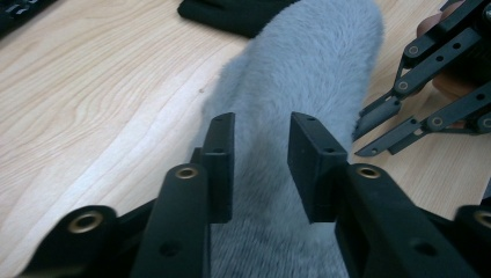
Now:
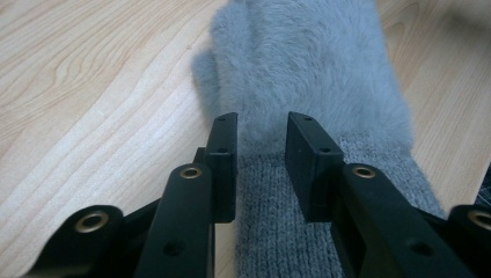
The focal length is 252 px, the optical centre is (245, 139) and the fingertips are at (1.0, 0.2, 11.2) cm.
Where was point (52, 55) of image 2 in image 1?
[73, 94]
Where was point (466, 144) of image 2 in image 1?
[455, 193]
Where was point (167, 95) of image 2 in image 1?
[180, 137]
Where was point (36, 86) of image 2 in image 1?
[57, 124]
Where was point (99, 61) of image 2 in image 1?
[116, 102]
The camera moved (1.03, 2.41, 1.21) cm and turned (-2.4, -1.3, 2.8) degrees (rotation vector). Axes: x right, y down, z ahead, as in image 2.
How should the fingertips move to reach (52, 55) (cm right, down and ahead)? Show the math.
Match in image 1: (73, 94)
Lens distortion: small
Corrected for the turn = (73, 94) rotated by (2.4, 1.3, -2.8) degrees = (78, 92)
Shift in y = 92 - 55 = 37 px
Pixels from centre = 92 - 139 = -47 px
Depth = (focal length * move down - pixels from centre * move ahead) / shift = (252 * 2.41 - (-47) * 1.21) / 37 = (607.32 - (-56.87)) / 37 = 664.19 / 37 = 18.0 cm
Right of the camera ~ -14.0 cm
Down from the camera ~ -6.0 cm
Offset = (right, down, depth) - fingertips = (-14.0, -6.0, 18.0) - (1.0, 0.2, 11.2) = (-15.0, -6.2, 6.8) cm
Would closing now pinch that exact spot? no
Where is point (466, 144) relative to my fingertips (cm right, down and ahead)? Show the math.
Match in image 1: (455, 193)
Lens distortion: small
Corrected for the turn = (455, 193) rotated by (2.4, 1.3, -2.8) degrees = (465, 172)
Shift in y = 172 - 144 = 28 px
Pixels from centre = 172 - 139 = 33 px
Depth = (focal length * move down - pixels from centre * move ahead) / shift = (252 * 2.41 - 33 * 1.21) / 28 = (607.32 - 39.93) / 28 = 567.39 / 28 = 20.3 cm
Right of the camera ~ 18.0 cm
Down from the camera ~ 0.4 cm
Offset = (right, down, depth) - fingertips = (18.0, 0.4, 20.3) - (1.0, 0.2, 11.2) = (17.0, 0.2, 9.1) cm
Would closing now pinch that exact spot? no
